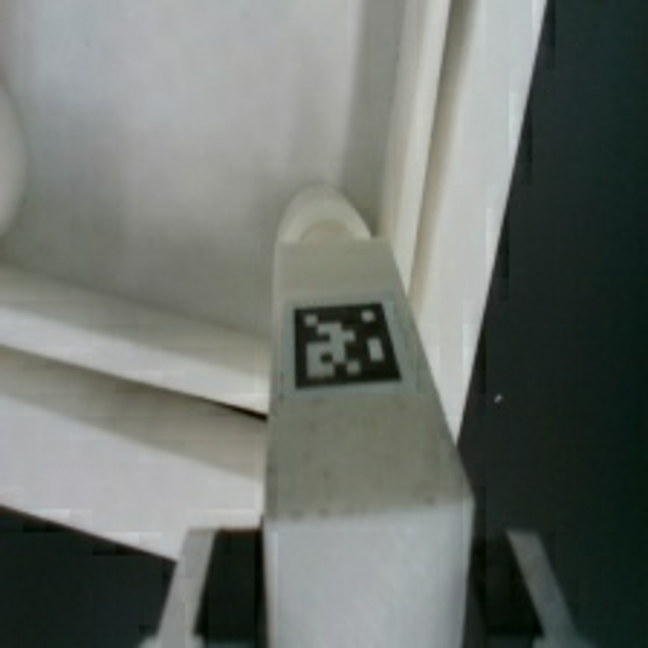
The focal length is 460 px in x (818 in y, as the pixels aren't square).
How much distance separates the camera from pixel column 122, row 565?
about 17.7 cm
Distance, pixel column 186, row 117 to pixel column 556, row 493?
about 17.0 cm
What's the depth to pixel column 310, row 472?
about 6.1 cm
Depth comparison between pixel column 577, row 562 and pixel column 82, row 533: which is farther?
pixel column 577, row 562
